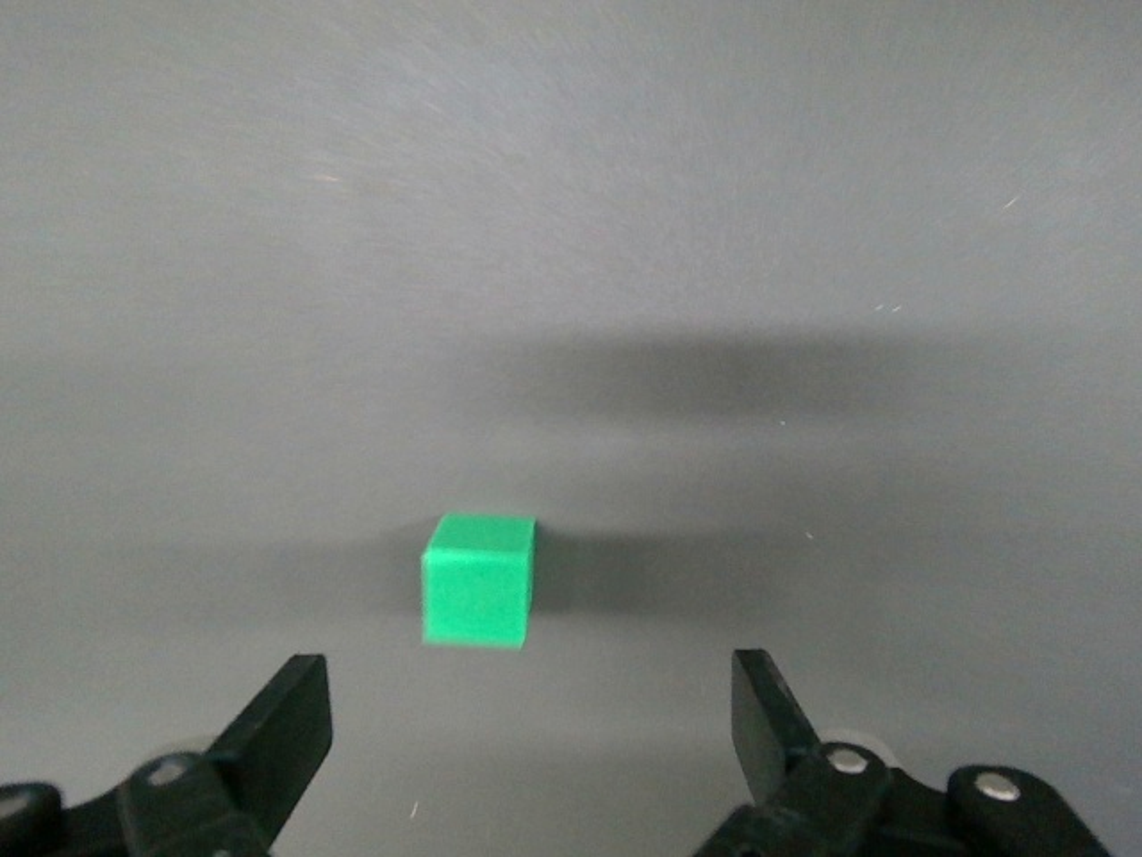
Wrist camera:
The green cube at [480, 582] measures 3.7 centimetres across.
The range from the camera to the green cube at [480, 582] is 23.2 centimetres.
